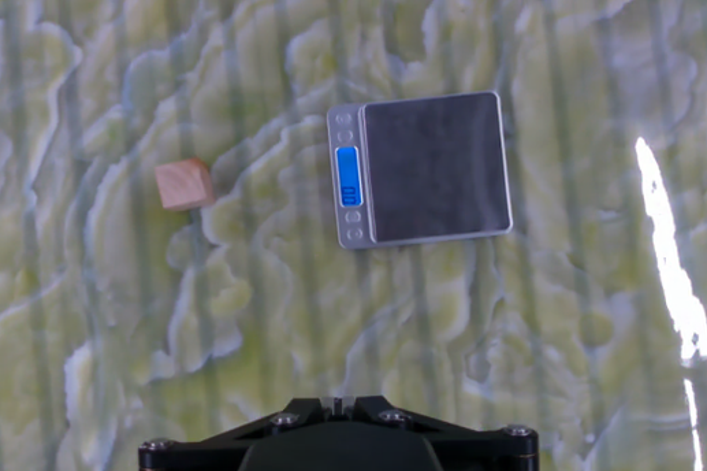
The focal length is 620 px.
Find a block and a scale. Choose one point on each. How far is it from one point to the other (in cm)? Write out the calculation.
Block: at (181, 177), depth ≈ 43.0 cm
Scale: at (417, 147), depth ≈ 44.9 cm
Offset across the image ≈ 16.9 cm
Depth offset = 44.9 − 43.0 = 1.9 cm
Distance = √(offset across the image² + depth offset²) = √(16.9² + 1.9²) = 17.0 cm
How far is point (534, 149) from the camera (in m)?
0.46
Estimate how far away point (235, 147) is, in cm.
46.2
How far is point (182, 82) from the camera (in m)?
0.46
